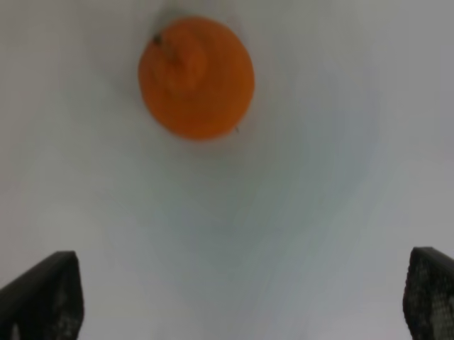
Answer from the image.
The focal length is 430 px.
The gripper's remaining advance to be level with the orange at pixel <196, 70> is 6.6 in.
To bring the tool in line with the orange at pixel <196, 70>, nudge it left.
